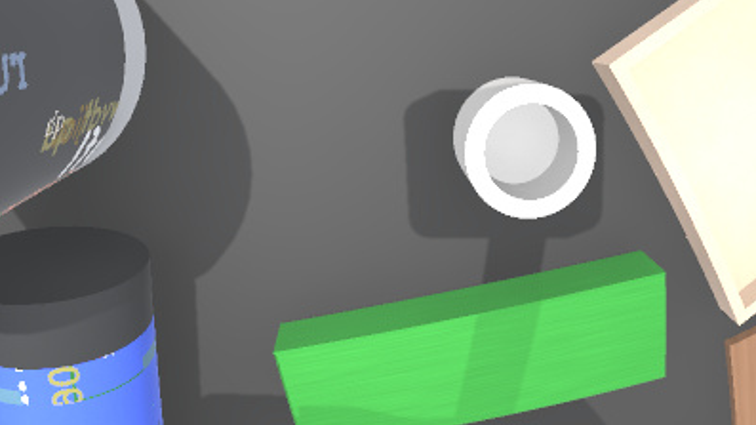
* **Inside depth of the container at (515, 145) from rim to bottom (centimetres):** 1.5
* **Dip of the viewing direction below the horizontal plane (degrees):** 73
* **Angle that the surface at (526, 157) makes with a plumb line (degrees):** 90
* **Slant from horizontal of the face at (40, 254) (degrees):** 90
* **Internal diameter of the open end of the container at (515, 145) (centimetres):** 2.2
